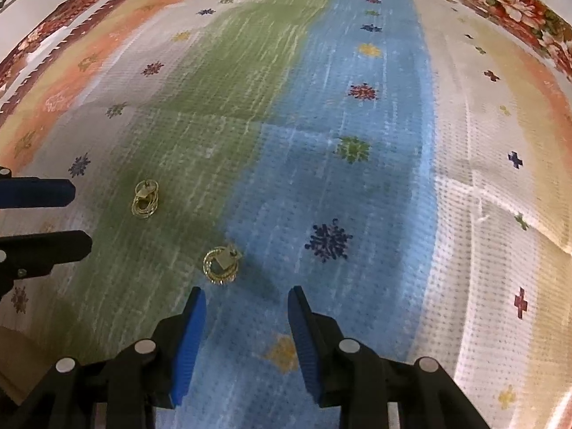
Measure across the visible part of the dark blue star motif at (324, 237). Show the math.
Actual size ~ 2.2 cm
Endpoints: (312, 227), (345, 253)
Size in pixels = sqrt((345 - 312)**2 + (253 - 227)**2) = 42 px
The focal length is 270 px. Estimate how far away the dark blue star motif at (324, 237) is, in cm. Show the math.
Depth = focal length * actual size / size in pixels = 270 * 2.2 / 42 = 14.1 cm
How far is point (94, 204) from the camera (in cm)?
17.0
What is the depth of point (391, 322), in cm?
11.6
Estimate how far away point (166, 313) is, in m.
0.14
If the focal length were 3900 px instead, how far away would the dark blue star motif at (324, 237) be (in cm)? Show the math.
Depth = focal length * actual size / size in pixels = 3900 * 2.2 / 42 = 204.3 cm
